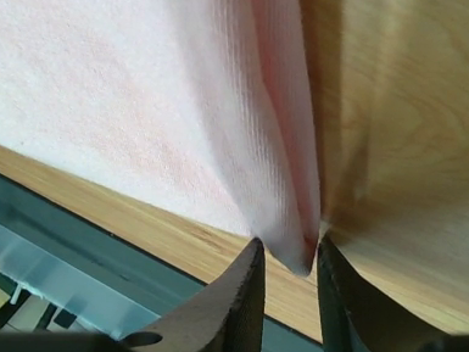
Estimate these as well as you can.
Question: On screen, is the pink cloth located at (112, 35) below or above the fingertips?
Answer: Above.

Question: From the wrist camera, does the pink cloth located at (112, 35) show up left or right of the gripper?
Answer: Left.

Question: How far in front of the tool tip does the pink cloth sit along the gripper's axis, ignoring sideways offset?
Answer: 1.8cm.

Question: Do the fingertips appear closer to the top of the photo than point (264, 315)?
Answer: Yes.

